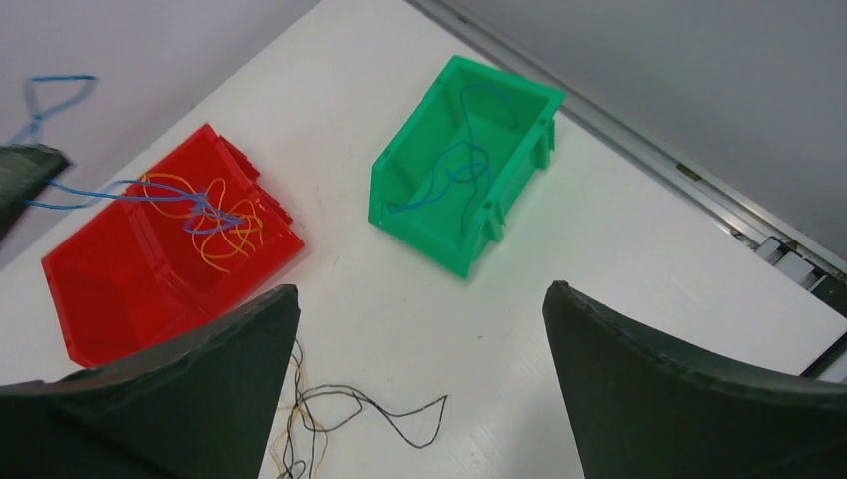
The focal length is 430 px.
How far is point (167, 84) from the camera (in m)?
0.612
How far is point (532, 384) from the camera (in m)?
0.373
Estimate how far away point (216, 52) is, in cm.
62.6
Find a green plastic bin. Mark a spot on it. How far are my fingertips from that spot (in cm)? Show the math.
Where the fingertips would meet: pixel (415, 290), depth ≈ 14.9 cm
Green plastic bin: pixel (448, 184), depth ≈ 46.1 cm
Forward = object depth − fingertip depth = 46.1 − 14.9 = 31.2 cm
Right of the fingertips ≈ 3.4 cm
Down from the fingertips ≈ -7.7 cm
Distance = √(forward² + right² + down²) = √(31.2² + 3.4² + (-7.7)²) = 32.3 cm
